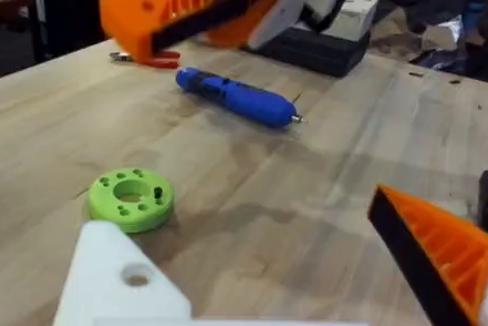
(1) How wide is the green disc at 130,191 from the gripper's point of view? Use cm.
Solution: 8.5 cm
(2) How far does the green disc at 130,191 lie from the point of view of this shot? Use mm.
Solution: 439 mm
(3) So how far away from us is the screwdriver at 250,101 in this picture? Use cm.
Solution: 58.4 cm
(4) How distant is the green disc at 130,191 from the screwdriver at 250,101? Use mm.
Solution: 246 mm
